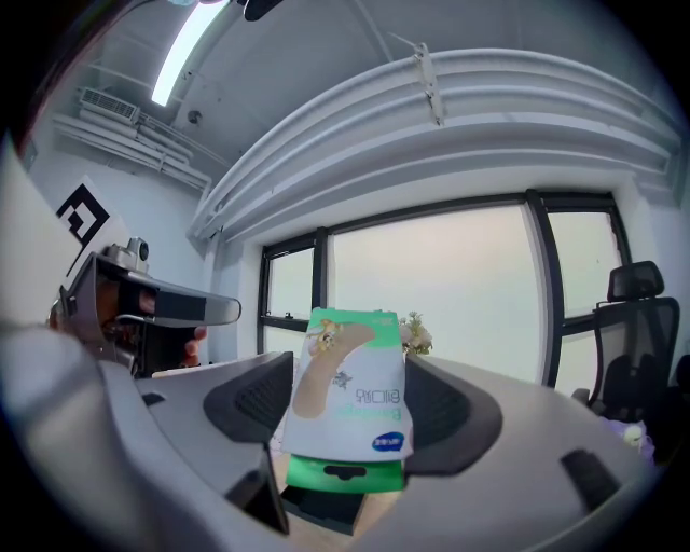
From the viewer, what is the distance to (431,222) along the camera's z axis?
106.9 cm

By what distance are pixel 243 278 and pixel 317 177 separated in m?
1.370

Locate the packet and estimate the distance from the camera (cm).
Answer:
(349, 390), 8.1 cm

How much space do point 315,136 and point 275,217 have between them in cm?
88.7

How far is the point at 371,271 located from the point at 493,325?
923 mm

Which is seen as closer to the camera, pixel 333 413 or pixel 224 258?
pixel 333 413

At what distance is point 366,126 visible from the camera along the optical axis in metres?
0.679

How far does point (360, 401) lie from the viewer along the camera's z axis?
0.077 meters

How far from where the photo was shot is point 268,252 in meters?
1.890

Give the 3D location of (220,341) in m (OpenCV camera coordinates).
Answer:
(-1.669, 0.887, 1.726)

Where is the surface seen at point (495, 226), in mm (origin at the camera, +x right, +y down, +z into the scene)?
(985, -313, 837)

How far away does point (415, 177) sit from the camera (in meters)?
0.826

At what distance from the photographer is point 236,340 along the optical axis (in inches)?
59.67

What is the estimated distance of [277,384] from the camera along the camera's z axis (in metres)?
0.069

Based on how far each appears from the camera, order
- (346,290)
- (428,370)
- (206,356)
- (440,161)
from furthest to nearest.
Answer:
(206,356) → (346,290) → (440,161) → (428,370)

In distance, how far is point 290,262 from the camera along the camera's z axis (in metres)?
1.724

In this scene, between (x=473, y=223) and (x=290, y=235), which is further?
(x=290, y=235)

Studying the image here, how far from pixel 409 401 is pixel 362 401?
26 millimetres
